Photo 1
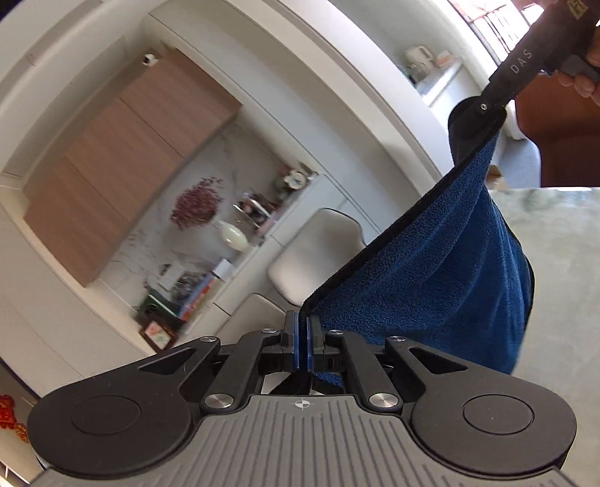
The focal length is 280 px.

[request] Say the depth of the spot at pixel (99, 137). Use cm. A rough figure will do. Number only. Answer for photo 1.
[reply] 102
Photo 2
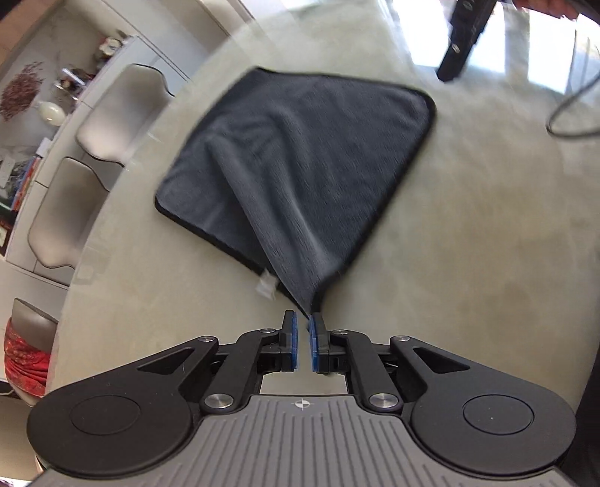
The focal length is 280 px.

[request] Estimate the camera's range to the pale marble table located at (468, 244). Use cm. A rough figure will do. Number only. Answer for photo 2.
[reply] 15
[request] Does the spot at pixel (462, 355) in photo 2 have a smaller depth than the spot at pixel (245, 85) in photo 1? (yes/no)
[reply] yes
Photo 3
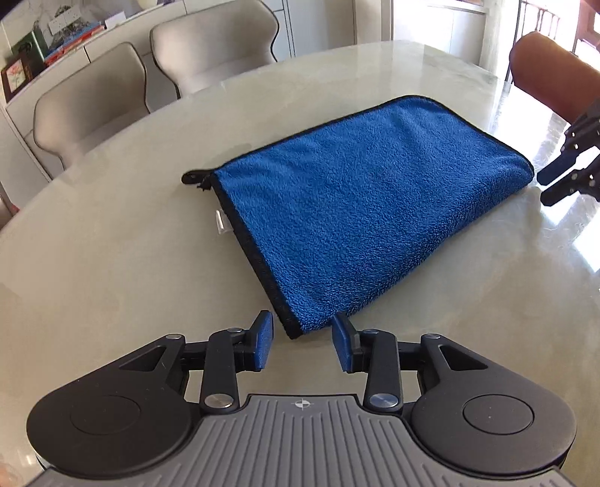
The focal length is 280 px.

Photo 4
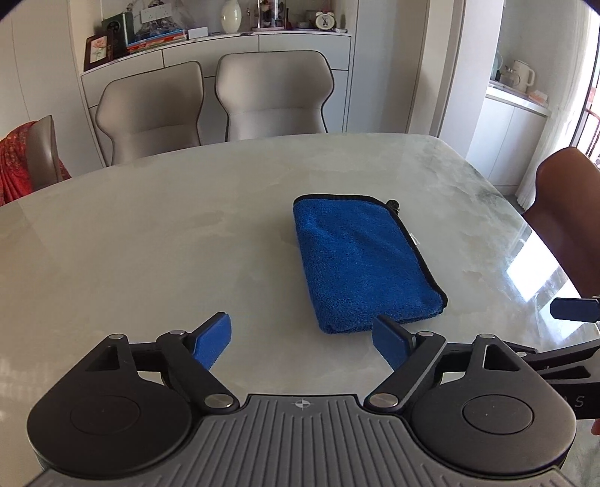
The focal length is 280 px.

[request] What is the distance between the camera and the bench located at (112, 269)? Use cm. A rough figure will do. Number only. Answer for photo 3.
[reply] 21
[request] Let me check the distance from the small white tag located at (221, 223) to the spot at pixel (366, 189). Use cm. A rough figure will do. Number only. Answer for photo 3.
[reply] 12
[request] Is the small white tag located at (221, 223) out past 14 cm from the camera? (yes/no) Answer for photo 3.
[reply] yes
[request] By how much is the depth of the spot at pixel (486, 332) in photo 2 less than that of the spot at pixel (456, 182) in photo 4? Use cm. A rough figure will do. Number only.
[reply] 31
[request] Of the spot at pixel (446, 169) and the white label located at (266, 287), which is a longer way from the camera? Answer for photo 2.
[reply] white label located at (266, 287)
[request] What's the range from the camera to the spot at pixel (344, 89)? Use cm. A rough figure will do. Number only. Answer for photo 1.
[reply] 121
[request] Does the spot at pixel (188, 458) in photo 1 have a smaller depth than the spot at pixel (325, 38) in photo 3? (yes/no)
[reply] yes
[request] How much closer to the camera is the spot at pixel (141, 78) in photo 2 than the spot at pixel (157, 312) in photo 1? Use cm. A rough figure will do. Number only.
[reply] 45
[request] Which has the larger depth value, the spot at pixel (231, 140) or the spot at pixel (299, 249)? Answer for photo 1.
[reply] spot at pixel (231, 140)
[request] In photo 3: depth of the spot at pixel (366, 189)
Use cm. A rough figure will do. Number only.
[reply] 22
